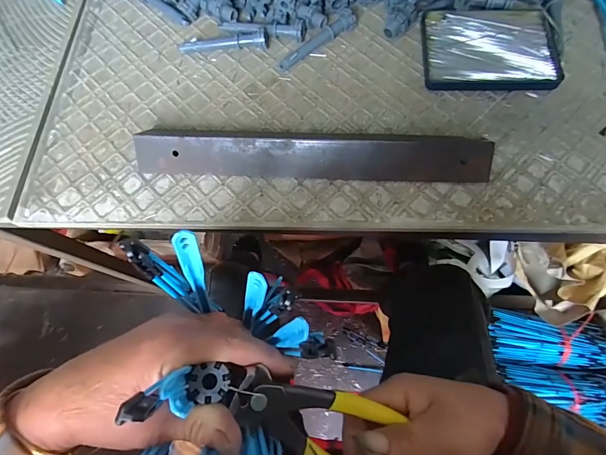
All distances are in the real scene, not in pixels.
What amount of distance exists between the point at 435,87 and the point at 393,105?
0.05 meters

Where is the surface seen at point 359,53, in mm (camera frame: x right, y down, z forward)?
(60, -184, 365)

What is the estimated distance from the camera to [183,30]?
38.6cm

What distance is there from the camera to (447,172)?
306mm

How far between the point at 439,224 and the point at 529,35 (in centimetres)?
23.4

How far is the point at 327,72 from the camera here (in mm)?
358

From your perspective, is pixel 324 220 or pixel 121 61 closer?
pixel 324 220

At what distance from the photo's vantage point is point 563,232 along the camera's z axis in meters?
0.29

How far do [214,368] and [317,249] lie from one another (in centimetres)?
87.6

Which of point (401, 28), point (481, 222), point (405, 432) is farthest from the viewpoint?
point (401, 28)

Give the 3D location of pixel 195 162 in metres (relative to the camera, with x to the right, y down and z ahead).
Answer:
(-0.099, -0.060, 0.323)

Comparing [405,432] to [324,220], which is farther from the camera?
[324,220]

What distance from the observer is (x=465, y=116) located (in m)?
0.33

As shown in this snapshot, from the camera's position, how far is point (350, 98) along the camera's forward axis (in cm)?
34.8

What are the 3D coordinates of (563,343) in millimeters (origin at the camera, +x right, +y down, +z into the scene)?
(578, 257, 771)

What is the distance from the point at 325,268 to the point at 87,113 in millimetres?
782

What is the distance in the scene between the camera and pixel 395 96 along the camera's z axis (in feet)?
1.13

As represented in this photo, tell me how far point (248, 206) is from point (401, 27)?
242mm

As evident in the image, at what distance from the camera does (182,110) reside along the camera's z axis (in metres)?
0.35

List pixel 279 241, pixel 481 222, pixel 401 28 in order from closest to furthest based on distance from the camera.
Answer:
pixel 481 222 → pixel 401 28 → pixel 279 241

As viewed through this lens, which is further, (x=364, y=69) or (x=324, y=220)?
(x=364, y=69)

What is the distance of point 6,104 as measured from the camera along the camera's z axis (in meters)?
0.36

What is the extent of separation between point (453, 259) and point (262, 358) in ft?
2.52
